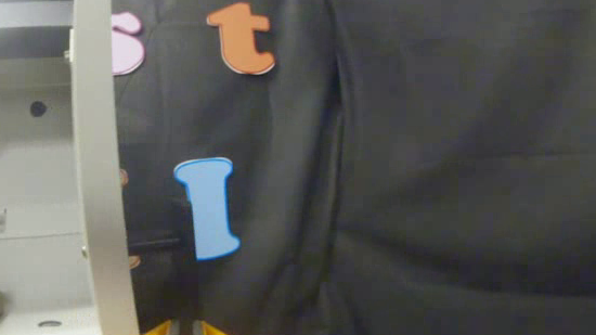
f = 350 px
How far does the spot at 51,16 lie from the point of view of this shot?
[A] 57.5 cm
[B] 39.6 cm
B
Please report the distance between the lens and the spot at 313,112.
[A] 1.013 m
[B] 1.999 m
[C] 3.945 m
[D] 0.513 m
A
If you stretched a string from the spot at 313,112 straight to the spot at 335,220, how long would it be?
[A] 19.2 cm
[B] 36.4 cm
B
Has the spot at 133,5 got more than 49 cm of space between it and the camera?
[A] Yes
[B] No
A
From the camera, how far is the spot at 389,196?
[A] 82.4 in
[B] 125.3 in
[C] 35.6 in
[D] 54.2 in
C
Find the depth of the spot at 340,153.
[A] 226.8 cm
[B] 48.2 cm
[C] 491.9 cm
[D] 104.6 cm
D
